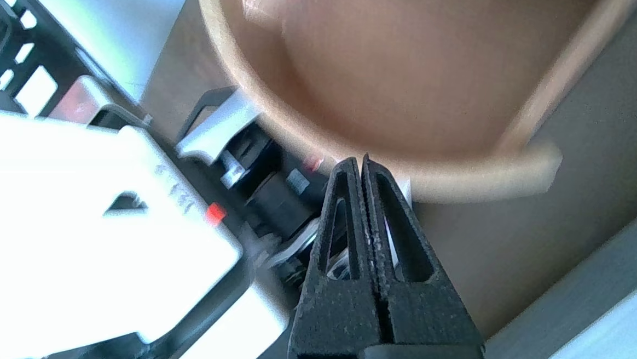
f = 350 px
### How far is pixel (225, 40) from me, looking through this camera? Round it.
31 cm

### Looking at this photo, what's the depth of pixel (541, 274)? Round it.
70 cm

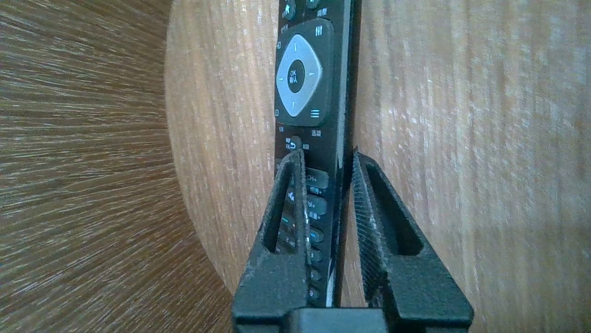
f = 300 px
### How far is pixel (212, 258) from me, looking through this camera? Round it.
18 cm

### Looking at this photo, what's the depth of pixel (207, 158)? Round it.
17 cm

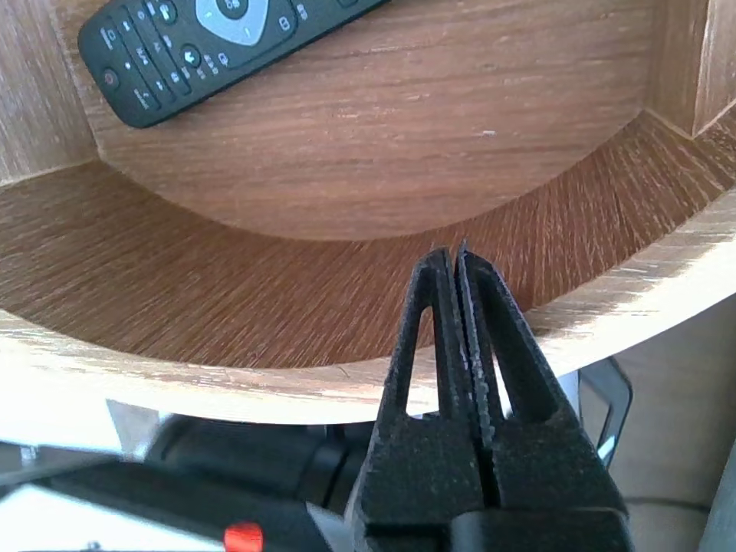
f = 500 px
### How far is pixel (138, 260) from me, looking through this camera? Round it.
21 cm

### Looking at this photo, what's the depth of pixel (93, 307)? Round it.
19 cm

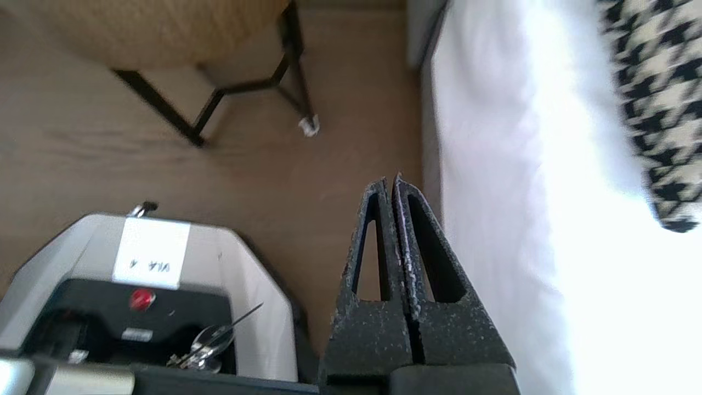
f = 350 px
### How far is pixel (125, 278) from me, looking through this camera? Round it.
56 cm

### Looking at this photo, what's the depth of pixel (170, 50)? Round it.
40 cm

